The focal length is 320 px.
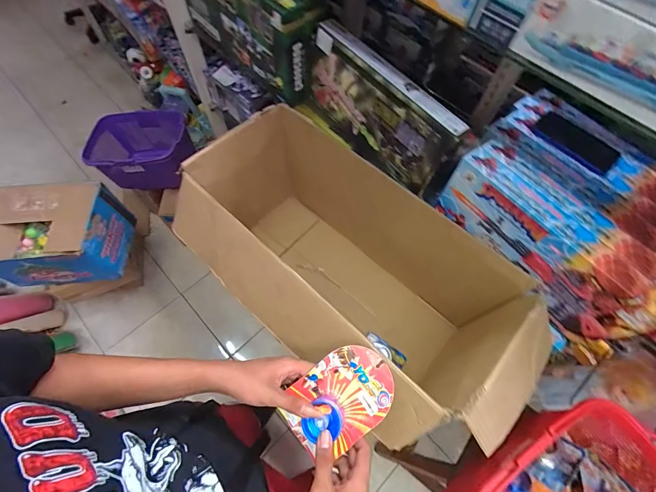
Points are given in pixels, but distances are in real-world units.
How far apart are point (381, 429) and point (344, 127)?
69.6cm

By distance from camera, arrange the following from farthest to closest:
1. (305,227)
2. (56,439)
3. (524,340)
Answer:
(305,227) → (524,340) → (56,439)

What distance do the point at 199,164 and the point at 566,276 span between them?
28.67 inches

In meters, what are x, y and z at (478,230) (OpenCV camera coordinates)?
(0.324, -0.034, 0.697)

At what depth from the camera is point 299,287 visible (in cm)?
57.6

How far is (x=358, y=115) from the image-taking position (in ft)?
2.53

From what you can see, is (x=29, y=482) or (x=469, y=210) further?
(x=469, y=210)

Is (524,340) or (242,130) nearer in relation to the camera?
(524,340)

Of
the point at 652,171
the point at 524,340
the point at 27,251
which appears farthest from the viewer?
the point at 27,251

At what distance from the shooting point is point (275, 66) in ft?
2.76

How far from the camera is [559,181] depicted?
0.59 m

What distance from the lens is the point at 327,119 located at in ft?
3.07

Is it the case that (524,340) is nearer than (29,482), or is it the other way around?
(29,482)

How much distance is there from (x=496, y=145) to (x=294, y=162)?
1.454ft

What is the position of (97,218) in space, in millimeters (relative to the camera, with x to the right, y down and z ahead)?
(-799, -97, 1119)

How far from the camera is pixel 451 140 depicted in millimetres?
610

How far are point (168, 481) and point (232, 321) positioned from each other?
1170 mm

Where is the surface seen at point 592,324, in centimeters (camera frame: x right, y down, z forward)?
(48.6, 14.5, 59.2)

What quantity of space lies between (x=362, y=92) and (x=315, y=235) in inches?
15.67

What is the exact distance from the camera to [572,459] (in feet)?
2.08

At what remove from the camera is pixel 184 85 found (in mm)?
1441

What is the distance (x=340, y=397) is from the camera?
47.8cm

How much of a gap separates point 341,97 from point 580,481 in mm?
934
